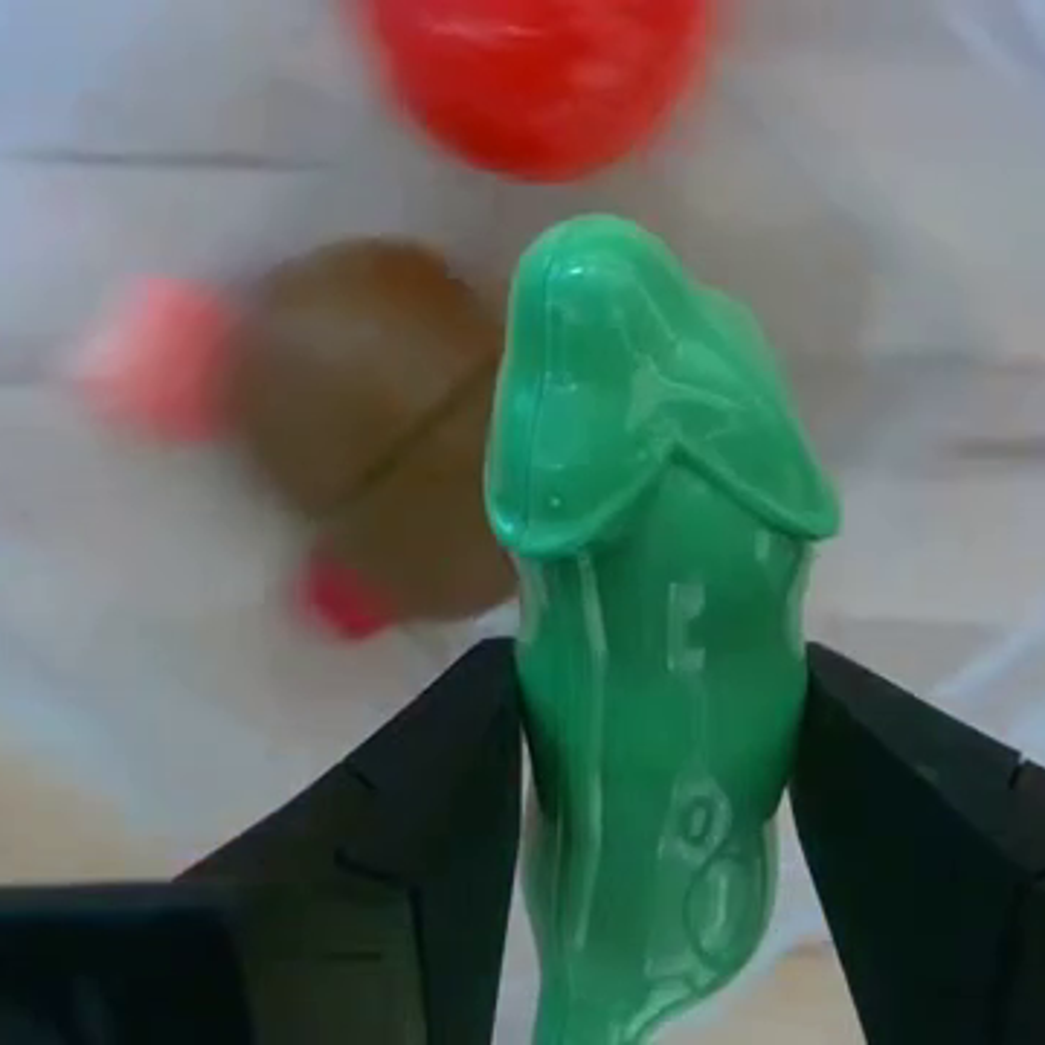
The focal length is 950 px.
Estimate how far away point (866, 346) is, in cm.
18.5
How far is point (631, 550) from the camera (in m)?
0.087
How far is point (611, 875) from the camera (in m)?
0.093
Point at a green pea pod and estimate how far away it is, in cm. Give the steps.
Position in the image: (663, 506)
Edges: (520, 637), (800, 612)
Span in pixels = sqrt((800 - 520)^2 + (637 - 612)^2) = 281 px
Physical span ≈ 2.7 cm
Depth = focal length * physical span / span in pixels = 950 * 2.7 / 281 = 9.1 cm
